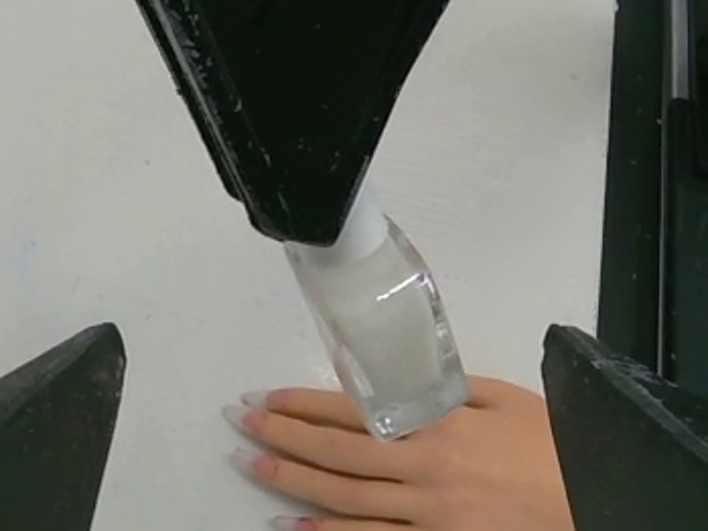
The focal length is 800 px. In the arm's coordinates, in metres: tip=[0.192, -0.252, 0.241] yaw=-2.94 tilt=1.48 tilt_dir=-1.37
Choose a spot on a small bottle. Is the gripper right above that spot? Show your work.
Small bottle: at (368, 286)
Spot straight below the gripper: (330, 345)
Offset right in the image ~ 0.005 m
Offset up in the image ~ 0.001 m
Image right, in the arm's axes = (cos(yaw), sin(yaw)) = (cos(-2.94), sin(-2.94)) = (-0.980, -0.200)
Image up, in the arm's axes = (-sin(yaw), cos(yaw)) = (0.200, -0.980)
Move = offset right * image right + offset up * image up = 0.005 * (-0.980, -0.200) + 0.001 * (0.200, -0.980) = (-0.005, -0.002) m
Goal = tip + move = (0.192, -0.252) + (-0.005, -0.002) = (0.187, -0.254) m
Length of the move = sqrt((-0.005)**2 + (-0.002)**2) = 0.005 m
Lined up (within 0.02 m)? 0.005 < 0.02, so yes
